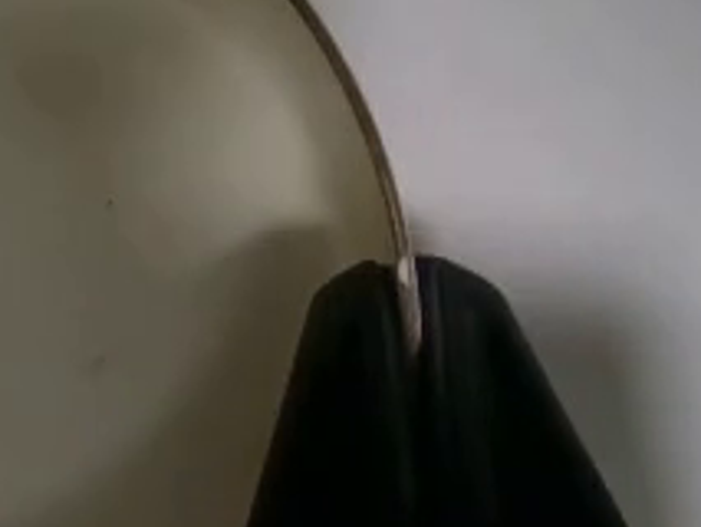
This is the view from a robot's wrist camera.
- the spot at (146, 31) depth from viewpoint: 0.16 m
- the spot at (113, 255) distance from viewpoint: 0.17 m
- distance from camera to the spot at (492, 189): 0.16 m
- the spot at (689, 57) camera range: 0.16 m
- the spot at (24, 205) z-depth: 0.17 m
